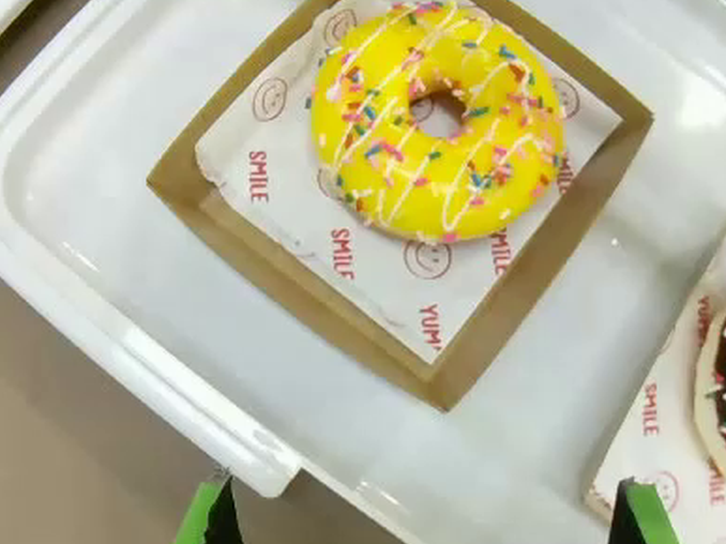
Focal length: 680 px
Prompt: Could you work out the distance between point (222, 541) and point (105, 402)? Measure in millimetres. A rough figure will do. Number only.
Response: 130

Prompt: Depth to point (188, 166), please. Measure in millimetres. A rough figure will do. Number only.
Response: 234

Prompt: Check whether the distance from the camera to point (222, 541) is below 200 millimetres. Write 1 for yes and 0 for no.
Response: 1

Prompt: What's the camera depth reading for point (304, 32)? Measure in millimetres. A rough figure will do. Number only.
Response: 247

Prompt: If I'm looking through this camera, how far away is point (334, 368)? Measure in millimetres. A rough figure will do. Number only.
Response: 241

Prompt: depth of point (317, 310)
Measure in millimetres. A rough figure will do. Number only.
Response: 239

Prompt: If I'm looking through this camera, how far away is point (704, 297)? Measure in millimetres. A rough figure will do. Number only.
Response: 245

